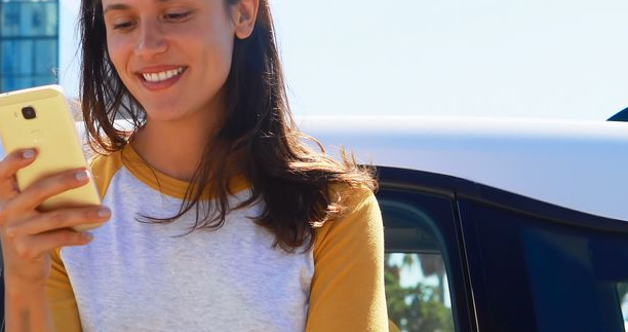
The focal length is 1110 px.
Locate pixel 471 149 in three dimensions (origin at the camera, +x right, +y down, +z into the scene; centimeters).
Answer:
(25, -3, 182)

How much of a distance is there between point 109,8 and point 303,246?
44 cm

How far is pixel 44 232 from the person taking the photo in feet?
4.49

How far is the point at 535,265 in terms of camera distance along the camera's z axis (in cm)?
174

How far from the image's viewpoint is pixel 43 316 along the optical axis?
4.68ft

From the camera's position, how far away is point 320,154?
1698 millimetres

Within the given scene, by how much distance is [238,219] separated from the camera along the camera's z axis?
1.57 m

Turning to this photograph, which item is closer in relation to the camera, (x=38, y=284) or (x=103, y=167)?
(x=38, y=284)

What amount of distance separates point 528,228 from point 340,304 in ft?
1.37

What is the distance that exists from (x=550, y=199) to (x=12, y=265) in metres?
0.85

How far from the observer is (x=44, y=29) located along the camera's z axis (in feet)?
65.2

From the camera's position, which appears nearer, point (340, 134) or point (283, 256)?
point (283, 256)

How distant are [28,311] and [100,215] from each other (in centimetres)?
18

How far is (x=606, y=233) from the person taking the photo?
176cm

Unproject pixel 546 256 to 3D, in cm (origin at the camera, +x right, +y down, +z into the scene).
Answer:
(36, 14, 175)

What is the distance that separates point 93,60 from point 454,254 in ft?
2.14

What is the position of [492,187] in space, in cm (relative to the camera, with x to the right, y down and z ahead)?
(28, 3, 178)

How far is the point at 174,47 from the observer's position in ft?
5.05

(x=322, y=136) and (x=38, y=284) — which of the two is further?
(x=322, y=136)

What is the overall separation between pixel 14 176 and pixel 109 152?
334mm

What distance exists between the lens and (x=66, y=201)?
4.51 feet
